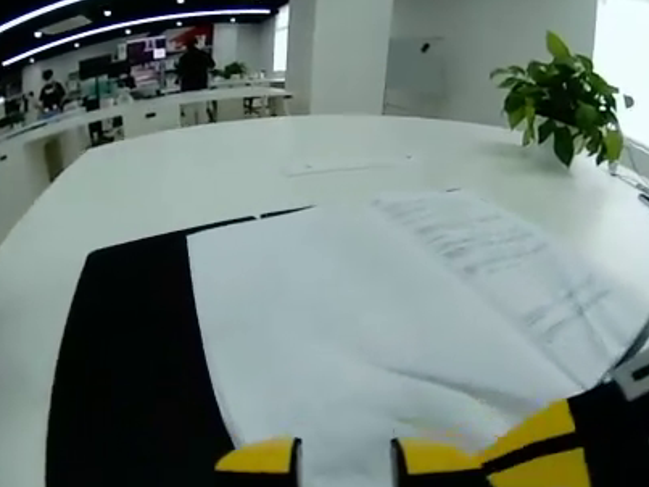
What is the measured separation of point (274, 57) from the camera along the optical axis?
19.844 feet

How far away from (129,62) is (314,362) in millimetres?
5041

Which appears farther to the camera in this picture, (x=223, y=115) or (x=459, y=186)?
(x=223, y=115)

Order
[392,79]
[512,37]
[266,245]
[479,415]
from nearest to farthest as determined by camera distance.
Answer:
[479,415], [266,245], [512,37], [392,79]

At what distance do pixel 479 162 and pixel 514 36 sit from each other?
2.435 meters

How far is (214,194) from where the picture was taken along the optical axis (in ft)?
1.342

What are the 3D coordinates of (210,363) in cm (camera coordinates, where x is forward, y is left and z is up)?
(17.6, 6.6, -6.6)

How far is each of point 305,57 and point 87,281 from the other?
2785 millimetres

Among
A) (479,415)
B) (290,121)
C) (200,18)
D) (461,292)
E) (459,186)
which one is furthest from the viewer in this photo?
(200,18)

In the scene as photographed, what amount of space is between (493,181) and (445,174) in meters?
0.090

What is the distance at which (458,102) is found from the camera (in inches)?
108.27

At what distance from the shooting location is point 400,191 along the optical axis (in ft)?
1.411

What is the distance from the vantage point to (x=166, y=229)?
32.5 cm

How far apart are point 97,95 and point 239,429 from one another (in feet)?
18.877

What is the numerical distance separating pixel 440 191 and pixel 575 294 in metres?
0.253

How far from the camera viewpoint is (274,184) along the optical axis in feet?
1.440

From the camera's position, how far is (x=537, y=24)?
1.863 meters

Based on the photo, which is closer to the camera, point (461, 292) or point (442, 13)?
point (461, 292)

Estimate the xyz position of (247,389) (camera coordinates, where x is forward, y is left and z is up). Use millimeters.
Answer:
(161, 41, -74)

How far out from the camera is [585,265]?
265 mm

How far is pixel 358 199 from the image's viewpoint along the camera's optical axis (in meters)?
0.370

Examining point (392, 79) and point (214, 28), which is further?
point (214, 28)

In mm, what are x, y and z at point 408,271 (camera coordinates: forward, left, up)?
(251, -63, -21)
